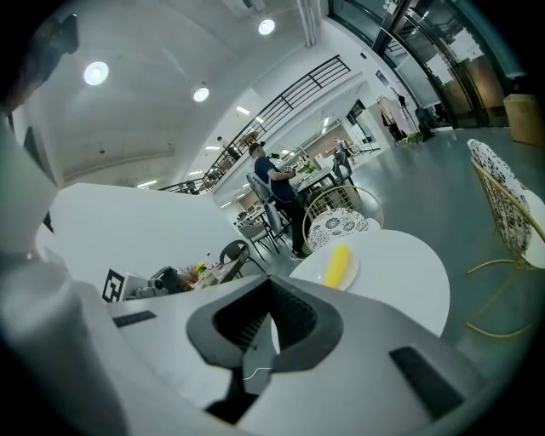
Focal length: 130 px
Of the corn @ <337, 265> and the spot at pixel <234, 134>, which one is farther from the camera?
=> spot at pixel <234, 134>
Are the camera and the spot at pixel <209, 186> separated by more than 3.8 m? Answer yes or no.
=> yes
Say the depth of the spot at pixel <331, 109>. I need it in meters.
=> 3.84
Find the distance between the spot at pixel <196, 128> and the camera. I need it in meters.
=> 3.95
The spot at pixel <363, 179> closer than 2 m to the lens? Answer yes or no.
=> no
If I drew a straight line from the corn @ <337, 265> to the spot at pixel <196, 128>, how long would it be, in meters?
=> 5.88
